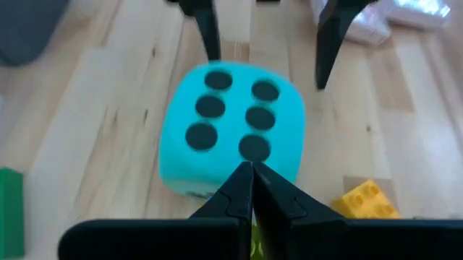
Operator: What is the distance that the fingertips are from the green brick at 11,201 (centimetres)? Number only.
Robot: 18.0
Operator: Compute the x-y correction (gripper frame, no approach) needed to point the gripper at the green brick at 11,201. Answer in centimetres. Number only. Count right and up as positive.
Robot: [-16.8, -4.8]
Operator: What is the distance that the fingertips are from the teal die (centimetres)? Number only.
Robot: 3.6
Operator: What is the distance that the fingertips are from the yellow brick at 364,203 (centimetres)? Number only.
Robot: 11.8
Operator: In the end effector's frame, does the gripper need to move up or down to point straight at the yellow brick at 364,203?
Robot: down
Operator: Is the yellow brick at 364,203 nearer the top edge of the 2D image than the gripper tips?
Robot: no
